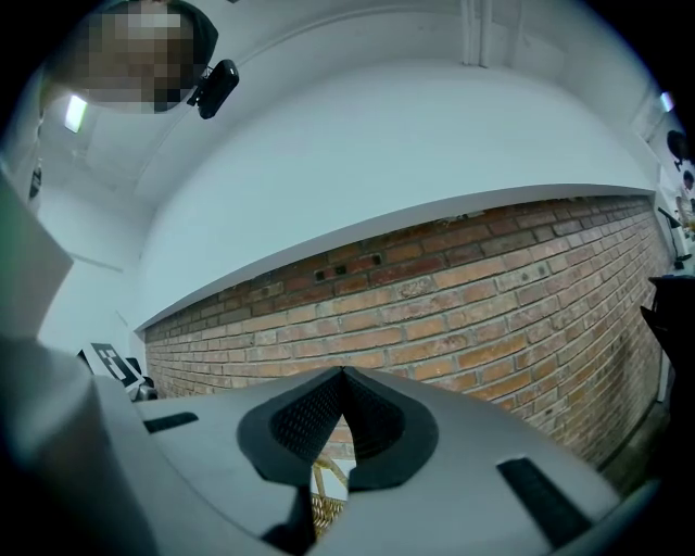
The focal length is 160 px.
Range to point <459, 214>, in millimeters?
~411 millimeters

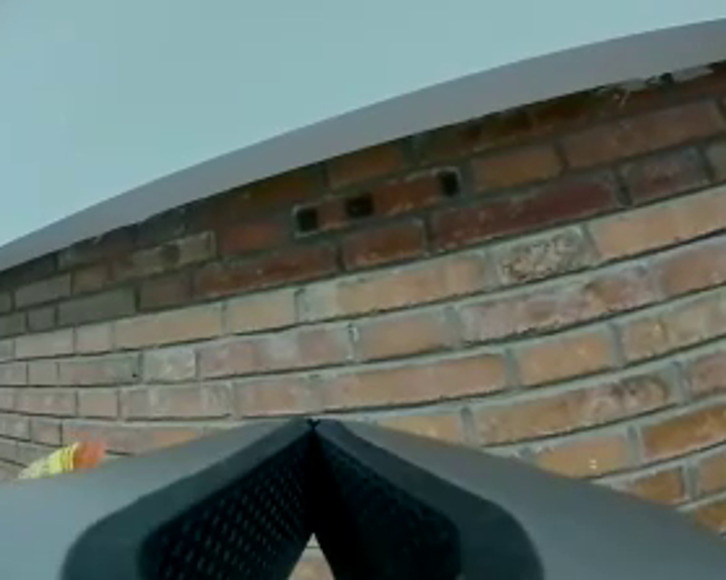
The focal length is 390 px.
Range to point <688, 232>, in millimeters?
~398 millimeters

